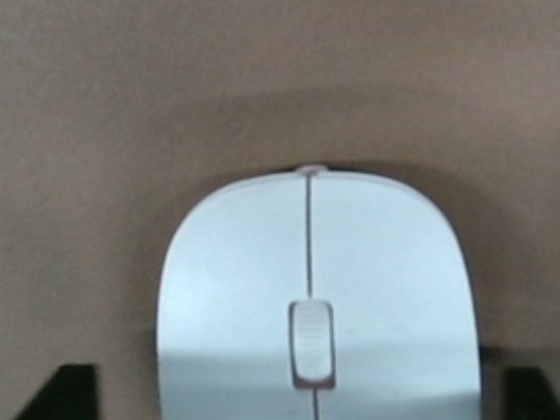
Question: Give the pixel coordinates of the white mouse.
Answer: (314, 410)

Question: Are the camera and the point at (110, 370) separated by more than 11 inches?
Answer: No.

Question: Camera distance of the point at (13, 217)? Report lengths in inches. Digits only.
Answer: 6.2

